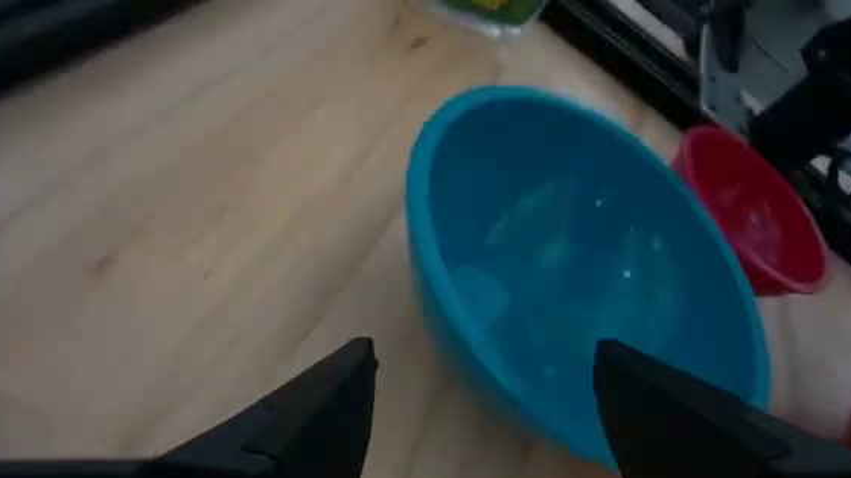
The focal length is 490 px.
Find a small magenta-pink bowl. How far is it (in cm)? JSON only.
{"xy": [752, 213], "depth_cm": 31.3}
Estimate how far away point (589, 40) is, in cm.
38.1
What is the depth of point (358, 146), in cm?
21.9
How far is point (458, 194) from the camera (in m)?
0.196
